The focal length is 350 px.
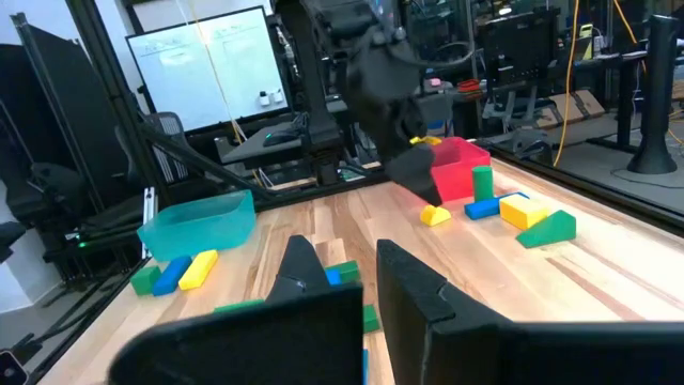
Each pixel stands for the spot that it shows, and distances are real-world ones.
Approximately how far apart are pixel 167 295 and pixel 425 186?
0.40 metres

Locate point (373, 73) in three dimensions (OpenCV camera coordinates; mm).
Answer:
(25, -120, 347)

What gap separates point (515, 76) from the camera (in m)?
2.16

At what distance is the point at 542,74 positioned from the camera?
2.19 meters

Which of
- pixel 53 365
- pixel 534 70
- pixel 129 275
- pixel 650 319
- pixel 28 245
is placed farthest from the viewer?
pixel 28 245

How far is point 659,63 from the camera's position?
7.062ft

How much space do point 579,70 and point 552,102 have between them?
3.818 feet

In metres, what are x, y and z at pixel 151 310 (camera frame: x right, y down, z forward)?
(-0.272, 0.162, 0.474)

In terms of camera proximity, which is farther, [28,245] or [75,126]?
[28,245]

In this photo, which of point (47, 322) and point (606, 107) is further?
point (606, 107)

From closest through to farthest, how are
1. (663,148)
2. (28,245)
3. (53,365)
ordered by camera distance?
(53,365) < (663,148) < (28,245)

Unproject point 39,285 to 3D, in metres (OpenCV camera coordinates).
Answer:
(-2.360, 0.699, 2.618)

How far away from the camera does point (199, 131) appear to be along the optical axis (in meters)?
3.26

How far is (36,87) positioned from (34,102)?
102mm

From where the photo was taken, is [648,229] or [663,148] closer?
[648,229]

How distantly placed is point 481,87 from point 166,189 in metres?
2.15

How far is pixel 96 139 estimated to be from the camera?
244.2 centimetres

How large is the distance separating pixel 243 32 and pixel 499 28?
2112 millimetres

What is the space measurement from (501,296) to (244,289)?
0.33 metres

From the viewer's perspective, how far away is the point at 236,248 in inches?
24.08

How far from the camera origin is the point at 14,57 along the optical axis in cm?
221.0

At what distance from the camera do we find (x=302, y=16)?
0.61m

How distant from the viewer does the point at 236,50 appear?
10.023ft
